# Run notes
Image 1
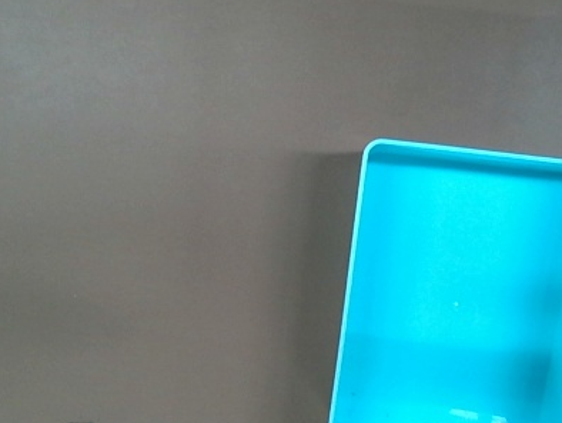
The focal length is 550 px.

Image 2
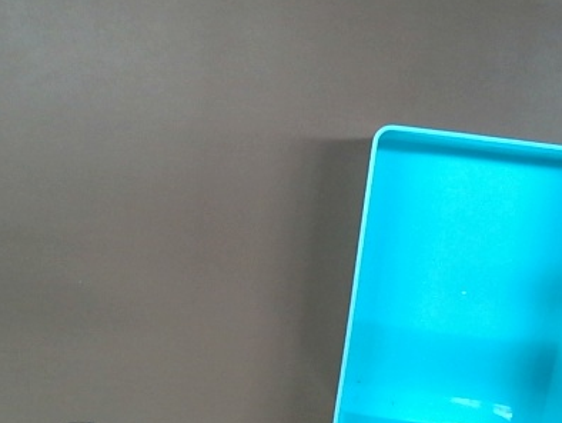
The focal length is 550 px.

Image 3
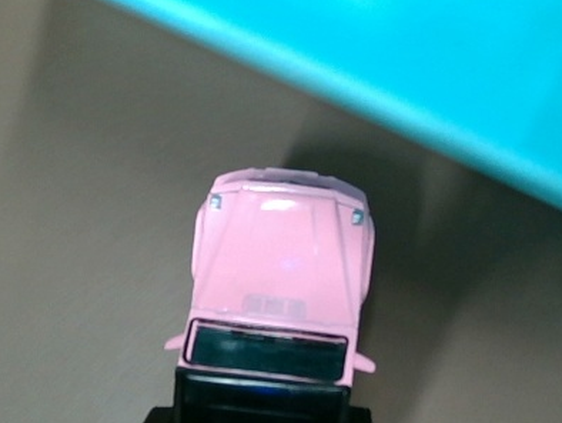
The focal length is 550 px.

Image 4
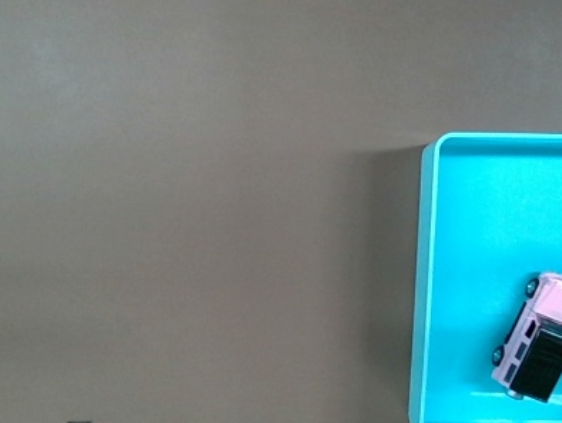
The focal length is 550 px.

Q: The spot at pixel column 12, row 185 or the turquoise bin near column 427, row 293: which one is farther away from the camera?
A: The spot at pixel column 12, row 185
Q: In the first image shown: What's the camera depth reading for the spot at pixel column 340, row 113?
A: Approx. 53.5 centimetres
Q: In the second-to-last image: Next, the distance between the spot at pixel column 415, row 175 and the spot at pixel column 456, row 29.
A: Approx. 5.1 centimetres
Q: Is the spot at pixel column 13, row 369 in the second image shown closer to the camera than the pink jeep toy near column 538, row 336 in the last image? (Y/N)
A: N
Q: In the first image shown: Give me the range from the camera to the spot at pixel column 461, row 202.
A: Approx. 53.0 centimetres
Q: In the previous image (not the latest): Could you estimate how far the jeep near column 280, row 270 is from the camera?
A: Approx. 14.7 centimetres
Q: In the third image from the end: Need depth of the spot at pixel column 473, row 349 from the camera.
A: Approx. 54.3 centimetres
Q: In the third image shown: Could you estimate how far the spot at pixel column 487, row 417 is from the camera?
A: Approx. 19.8 centimetres
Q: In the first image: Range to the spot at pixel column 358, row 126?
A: Approx. 53.5 centimetres
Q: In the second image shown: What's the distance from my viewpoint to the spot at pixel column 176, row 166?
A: Approx. 55.2 centimetres
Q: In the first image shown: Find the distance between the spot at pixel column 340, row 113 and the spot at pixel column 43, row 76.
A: Approx. 29.5 centimetres
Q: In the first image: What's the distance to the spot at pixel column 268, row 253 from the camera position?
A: Approx. 55.4 centimetres
